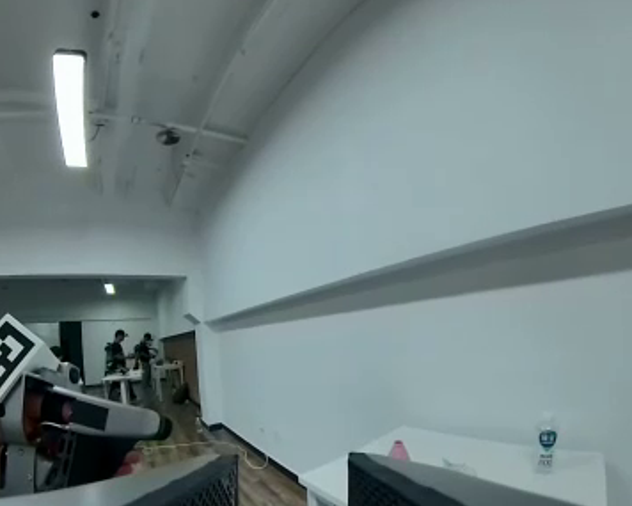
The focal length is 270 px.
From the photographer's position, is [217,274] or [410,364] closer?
[410,364]

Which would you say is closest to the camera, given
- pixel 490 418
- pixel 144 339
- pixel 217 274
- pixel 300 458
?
pixel 490 418

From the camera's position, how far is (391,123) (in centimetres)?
127.1

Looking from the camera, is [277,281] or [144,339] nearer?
[277,281]

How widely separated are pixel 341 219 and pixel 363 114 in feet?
1.871

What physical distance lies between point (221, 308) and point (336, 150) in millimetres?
2052

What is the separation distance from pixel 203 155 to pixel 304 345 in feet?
7.491

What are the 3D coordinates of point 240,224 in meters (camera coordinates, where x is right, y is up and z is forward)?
(-0.706, 0.284, 2.538)

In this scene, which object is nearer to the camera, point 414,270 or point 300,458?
point 414,270

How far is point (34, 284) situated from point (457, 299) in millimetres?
6599

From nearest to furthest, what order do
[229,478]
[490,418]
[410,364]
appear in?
[229,478]
[490,418]
[410,364]

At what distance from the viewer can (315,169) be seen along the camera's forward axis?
170.4cm

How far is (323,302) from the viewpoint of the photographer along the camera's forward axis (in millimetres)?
1723

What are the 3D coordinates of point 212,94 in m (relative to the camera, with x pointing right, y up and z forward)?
(-0.785, 1.308, 2.035)

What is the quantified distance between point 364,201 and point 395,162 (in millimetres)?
230

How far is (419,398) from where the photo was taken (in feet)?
3.536

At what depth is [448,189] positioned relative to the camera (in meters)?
1.015

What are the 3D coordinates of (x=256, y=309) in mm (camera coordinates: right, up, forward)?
(-527, -493, 2308)

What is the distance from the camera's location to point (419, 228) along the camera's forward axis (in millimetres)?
1087

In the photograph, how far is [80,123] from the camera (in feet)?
5.283

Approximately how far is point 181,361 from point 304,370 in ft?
14.182

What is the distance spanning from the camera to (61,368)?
190mm

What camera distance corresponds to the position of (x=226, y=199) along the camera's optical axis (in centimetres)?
295.3
